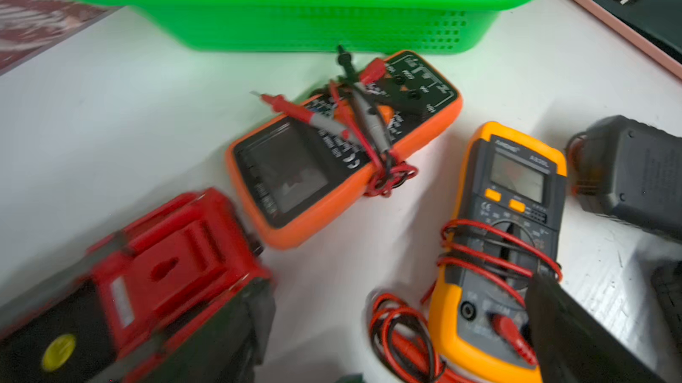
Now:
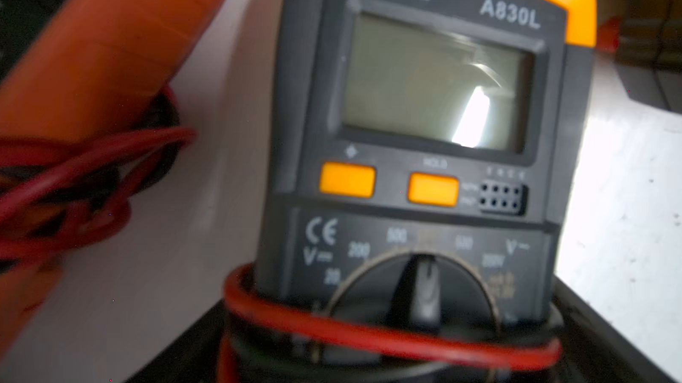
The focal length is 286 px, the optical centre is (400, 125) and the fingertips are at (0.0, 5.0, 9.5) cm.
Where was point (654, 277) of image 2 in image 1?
[604, 312]
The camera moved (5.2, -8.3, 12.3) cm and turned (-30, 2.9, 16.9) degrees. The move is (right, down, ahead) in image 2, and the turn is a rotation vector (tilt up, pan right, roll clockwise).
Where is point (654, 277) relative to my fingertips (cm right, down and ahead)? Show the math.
In image 1: (604, 312)
Lens distortion: small
With the camera's turn undone = (604, 312) rotated by (30, -2.9, -16.9) degrees = (579, 88)
Disparity in y = 88 - 277 = -189 px
Pixels from centre = 88 - 125 = -37 px
Depth = (focal length * move down - pixels from centre * move ahead) / disparity = (286 * (-8.3) - (-37) * 12.3) / (-189) = (-2373.8 - (-455.1)) / (-189) = -1918.7 / (-189) = 10.2 cm
Right of the camera: about 9.1 cm
Down from the camera: about 5.1 cm
From the fingertips = (right, down, depth) - fingertips = (9.1, 5.1, 10.2) - (0.0, 5.0, 9.5) = (9.1, 0.1, 0.7) cm
If I closed now, would that point be between the fingertips? no
